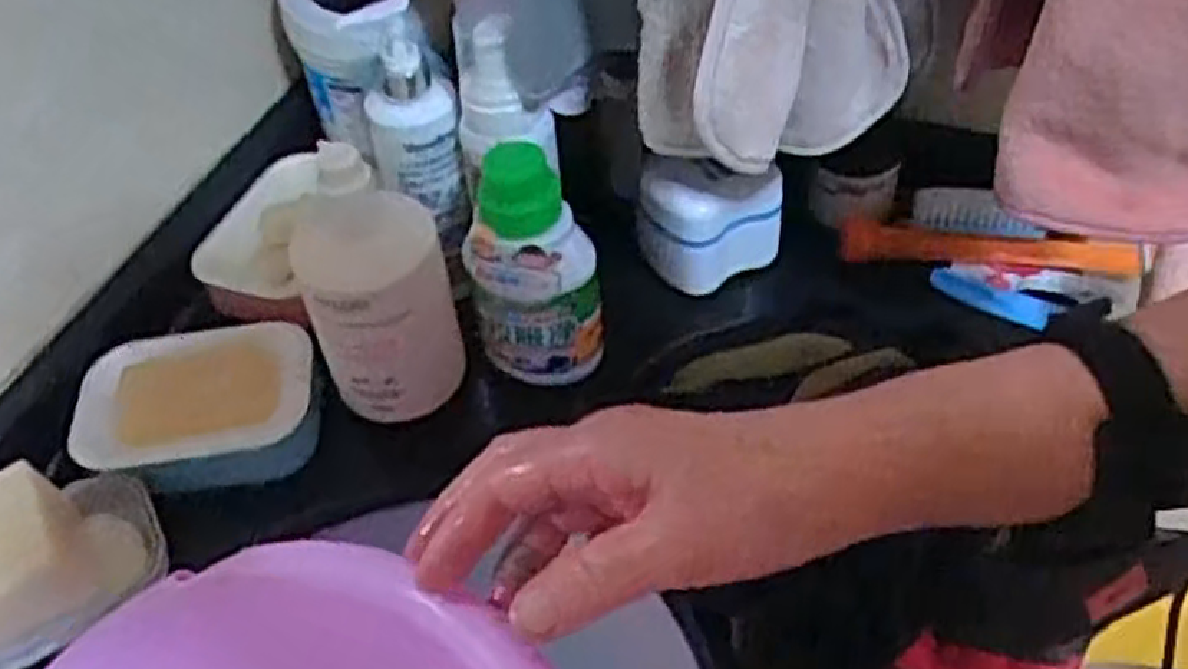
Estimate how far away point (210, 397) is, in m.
0.62
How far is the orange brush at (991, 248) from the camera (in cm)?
69.6
